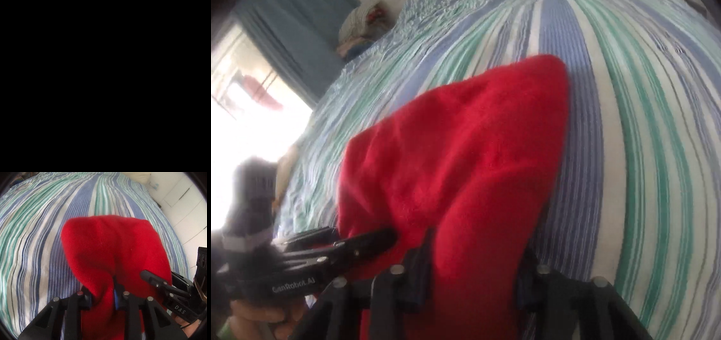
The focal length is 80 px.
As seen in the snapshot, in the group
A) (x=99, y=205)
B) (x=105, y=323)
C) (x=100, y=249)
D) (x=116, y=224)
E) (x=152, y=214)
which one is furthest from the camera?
(x=152, y=214)

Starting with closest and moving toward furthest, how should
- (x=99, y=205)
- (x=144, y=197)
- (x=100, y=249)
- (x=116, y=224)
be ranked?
1. (x=100, y=249)
2. (x=116, y=224)
3. (x=99, y=205)
4. (x=144, y=197)

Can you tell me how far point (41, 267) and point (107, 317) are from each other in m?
0.116

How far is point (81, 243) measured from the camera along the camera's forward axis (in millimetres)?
102

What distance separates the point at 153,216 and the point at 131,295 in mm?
398

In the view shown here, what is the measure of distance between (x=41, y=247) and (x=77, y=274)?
82mm

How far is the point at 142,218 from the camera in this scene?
23.5 cm

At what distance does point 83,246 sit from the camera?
102 mm

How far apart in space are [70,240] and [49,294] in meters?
0.084

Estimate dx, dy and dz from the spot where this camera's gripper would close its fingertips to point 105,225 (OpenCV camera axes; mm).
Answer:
(7, -92, 1)

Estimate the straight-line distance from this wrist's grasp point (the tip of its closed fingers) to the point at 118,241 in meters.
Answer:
0.068

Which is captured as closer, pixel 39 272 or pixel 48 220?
pixel 39 272

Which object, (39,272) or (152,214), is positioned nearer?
(39,272)

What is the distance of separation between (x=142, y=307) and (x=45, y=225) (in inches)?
7.90

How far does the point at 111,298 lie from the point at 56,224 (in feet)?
0.520

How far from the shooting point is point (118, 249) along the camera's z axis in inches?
5.00

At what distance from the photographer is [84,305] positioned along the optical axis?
0.065m

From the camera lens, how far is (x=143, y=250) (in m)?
0.135

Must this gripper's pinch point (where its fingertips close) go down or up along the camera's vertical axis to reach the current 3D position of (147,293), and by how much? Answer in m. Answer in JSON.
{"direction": "down", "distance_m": 0.027}

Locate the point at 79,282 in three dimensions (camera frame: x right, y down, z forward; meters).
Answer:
(-0.033, 0.036, 0.108)

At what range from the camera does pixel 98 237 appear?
11.6 cm

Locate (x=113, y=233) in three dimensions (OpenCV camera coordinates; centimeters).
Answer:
(1.9, -4.0, 13.1)

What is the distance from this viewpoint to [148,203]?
0.437 metres

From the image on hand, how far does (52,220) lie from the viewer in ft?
0.424

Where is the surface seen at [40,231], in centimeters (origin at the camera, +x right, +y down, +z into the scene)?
(-11.7, -5.0, 11.3)

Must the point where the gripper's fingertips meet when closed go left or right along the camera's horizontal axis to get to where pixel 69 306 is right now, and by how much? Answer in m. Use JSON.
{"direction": "left", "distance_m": 0.029}

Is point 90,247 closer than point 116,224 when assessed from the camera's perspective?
Yes
